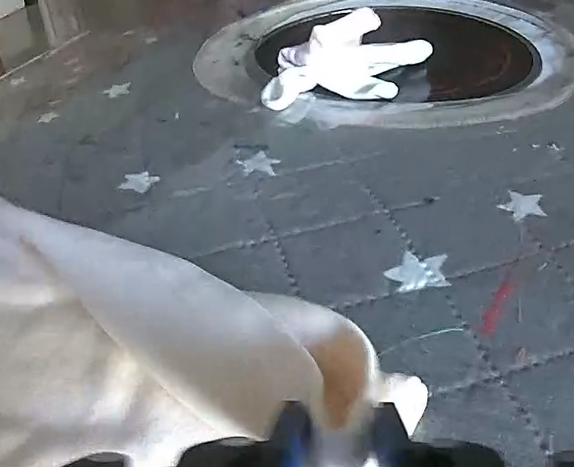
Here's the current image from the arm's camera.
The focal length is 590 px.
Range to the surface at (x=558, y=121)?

Looks like 336 millimeters.

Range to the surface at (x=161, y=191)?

Looks like 314 millimeters.

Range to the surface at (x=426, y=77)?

Looks like 400 millimeters.

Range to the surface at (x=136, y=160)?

Looks like 344 millimeters.

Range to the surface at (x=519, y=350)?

Looks like 204 millimeters.

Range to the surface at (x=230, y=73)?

Looks like 436 millimeters.

